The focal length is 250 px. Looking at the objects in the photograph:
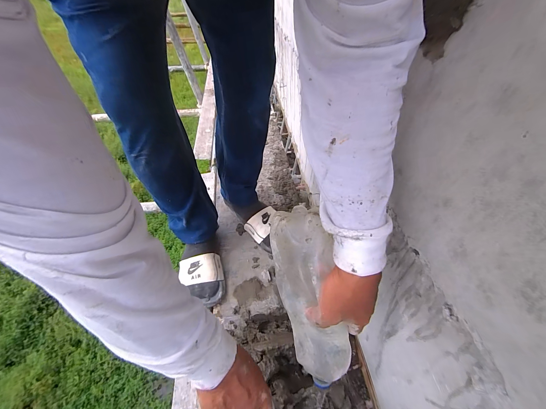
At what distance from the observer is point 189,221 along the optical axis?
65.3cm

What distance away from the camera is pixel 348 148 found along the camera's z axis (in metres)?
0.247

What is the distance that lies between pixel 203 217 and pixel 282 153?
528mm

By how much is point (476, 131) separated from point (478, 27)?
0.265ft

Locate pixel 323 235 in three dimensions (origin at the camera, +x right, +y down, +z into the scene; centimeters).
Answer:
(6.4, 3.9, 31.5)

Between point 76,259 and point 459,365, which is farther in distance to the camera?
point 459,365

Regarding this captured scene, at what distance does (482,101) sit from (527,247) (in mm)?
116

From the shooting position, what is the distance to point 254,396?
1.172 feet

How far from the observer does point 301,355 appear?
0.370m

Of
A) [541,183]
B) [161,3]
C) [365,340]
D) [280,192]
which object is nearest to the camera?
[541,183]

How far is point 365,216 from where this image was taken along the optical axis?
0.260 m

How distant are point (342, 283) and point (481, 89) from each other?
22.1 centimetres

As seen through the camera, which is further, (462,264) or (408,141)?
(408,141)

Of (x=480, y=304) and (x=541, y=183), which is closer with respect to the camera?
(x=541, y=183)

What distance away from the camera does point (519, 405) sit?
0.192 meters

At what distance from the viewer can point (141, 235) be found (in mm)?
228

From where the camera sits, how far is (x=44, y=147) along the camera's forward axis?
0.148 meters

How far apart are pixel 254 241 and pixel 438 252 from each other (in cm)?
57.6

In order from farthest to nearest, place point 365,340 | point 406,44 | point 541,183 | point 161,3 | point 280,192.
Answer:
point 280,192 > point 365,340 > point 161,3 > point 406,44 > point 541,183

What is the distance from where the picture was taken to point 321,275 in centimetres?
32.2

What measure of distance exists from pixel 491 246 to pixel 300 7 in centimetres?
25.9

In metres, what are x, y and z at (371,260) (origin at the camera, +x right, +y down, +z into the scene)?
(0.106, 0.061, 0.269)

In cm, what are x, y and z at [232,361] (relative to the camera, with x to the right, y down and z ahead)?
(-5.5, 21.5, 34.0)
